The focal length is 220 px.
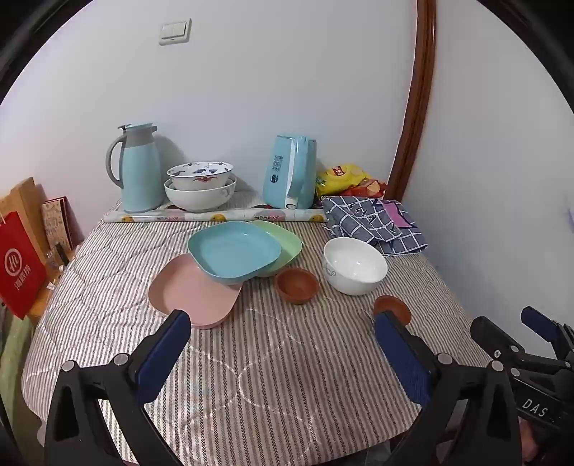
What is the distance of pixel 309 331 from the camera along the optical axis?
0.311 metres

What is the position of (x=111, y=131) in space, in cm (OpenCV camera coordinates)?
(-53.9, -36.6, 45.4)

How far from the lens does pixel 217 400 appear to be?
8.25 inches

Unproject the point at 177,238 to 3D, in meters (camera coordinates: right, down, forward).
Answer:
(-0.232, -0.022, 0.445)

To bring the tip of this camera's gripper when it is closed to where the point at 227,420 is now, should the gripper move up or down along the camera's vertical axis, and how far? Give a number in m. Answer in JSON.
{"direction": "down", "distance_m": 0.164}

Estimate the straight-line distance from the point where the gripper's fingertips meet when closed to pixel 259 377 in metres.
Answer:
0.175

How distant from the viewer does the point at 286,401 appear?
22.2cm

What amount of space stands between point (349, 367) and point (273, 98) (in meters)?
0.672

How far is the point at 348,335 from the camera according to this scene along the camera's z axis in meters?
0.310

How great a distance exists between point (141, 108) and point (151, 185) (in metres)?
0.257

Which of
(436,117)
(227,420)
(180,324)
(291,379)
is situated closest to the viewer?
(180,324)

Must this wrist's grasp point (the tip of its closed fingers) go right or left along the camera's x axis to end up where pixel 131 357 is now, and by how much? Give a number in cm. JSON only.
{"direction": "left", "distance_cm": 5.5}

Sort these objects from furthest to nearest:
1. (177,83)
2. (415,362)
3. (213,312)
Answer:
(177,83)
(213,312)
(415,362)

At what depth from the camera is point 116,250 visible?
1.258ft

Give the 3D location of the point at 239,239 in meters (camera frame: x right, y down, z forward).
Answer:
(-0.083, -0.017, 0.409)

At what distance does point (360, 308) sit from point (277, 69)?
0.651 meters

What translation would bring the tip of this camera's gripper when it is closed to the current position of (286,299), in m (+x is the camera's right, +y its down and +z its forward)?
(0.005, 0.042, 0.200)

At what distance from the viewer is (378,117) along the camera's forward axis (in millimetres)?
610

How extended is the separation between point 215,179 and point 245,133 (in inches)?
8.14

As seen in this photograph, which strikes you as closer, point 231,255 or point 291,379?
point 291,379

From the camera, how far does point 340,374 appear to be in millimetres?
259

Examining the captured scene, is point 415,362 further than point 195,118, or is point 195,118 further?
point 195,118

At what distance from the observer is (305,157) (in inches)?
18.34

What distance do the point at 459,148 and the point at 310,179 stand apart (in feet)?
1.581

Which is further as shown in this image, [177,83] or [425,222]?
[425,222]

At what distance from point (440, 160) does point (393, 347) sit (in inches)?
28.67

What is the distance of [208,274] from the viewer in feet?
0.977
